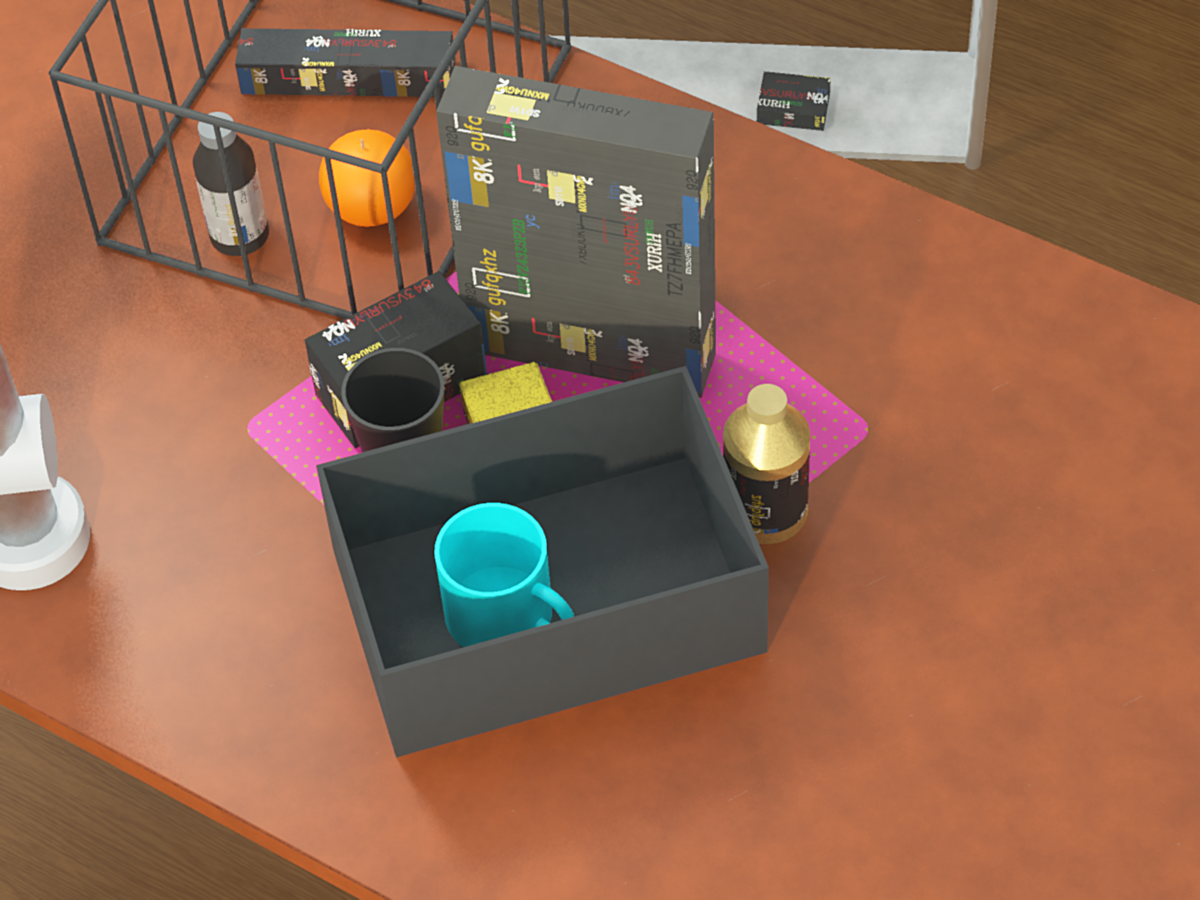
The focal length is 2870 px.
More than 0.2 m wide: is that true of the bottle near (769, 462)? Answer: No
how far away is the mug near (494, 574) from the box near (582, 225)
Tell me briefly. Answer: approx 0.29 m
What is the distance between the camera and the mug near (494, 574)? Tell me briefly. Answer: The camera is 2.29 m from the mug near (494, 574).
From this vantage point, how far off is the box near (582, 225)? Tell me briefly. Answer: Its depth is about 2.25 m.
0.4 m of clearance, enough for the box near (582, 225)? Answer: Yes
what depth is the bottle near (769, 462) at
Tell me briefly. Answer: It's roughly 2.22 m from the lens.
